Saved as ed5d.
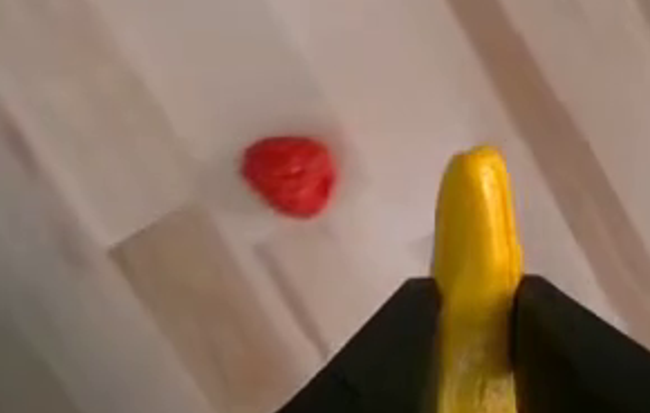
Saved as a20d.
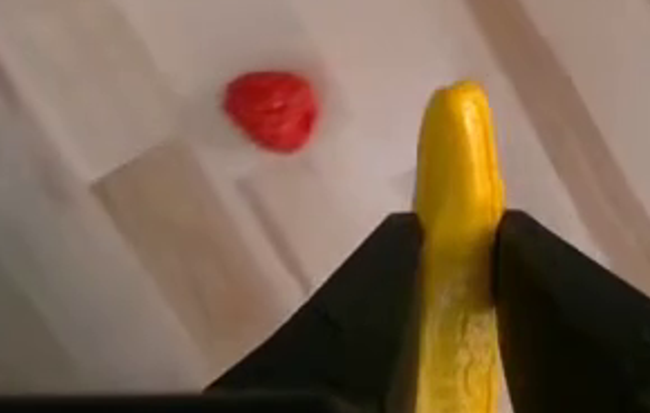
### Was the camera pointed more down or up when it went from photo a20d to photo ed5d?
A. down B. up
B

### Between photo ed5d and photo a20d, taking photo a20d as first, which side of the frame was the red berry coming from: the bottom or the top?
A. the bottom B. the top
B

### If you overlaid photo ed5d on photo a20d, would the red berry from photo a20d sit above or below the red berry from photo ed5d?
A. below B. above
B

